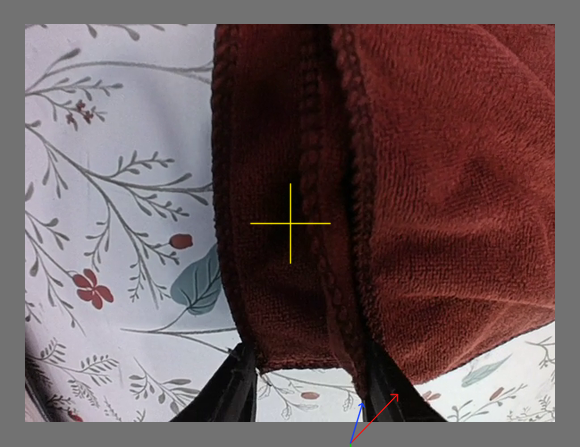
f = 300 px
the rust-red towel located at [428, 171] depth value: 9.0 cm
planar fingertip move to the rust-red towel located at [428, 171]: 3.7 cm right and 5.7 cm up
